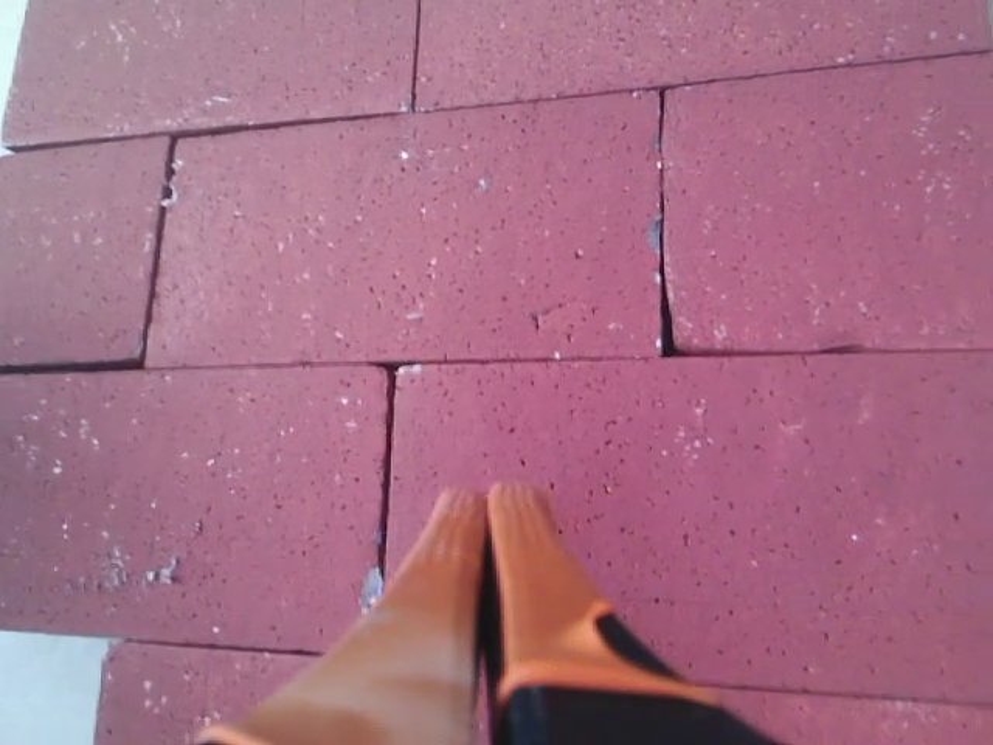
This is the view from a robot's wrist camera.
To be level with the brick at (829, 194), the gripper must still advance 20 centimeters.
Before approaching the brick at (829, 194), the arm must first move 13 centimeters right and 2 centimeters up.
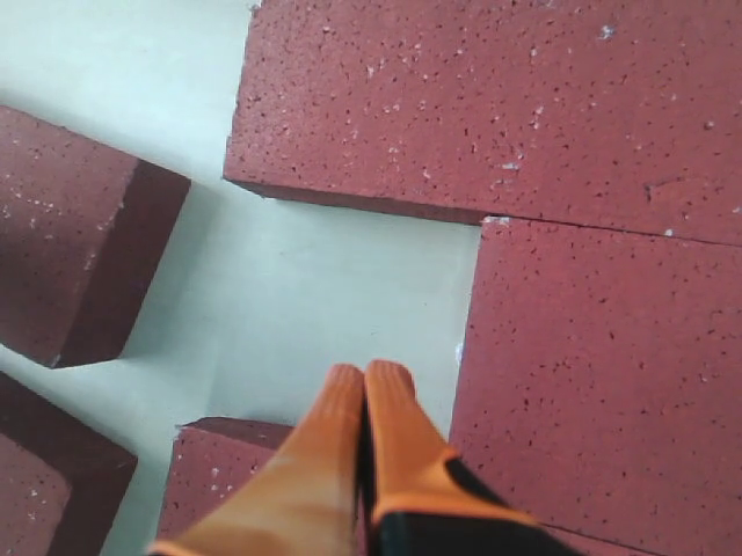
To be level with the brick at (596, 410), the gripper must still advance 9 centimeters.
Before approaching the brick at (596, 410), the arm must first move 9 centimeters right and 6 centimeters down.
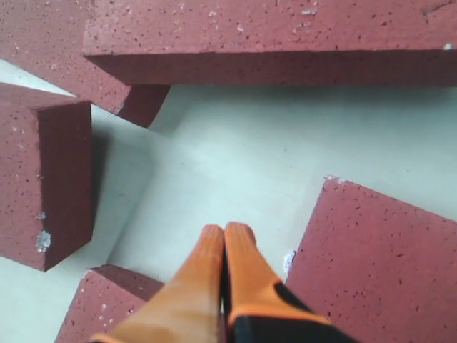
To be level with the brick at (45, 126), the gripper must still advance 12 centimeters.
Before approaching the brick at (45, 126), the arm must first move 11 centimeters left and 1 centimeter up.
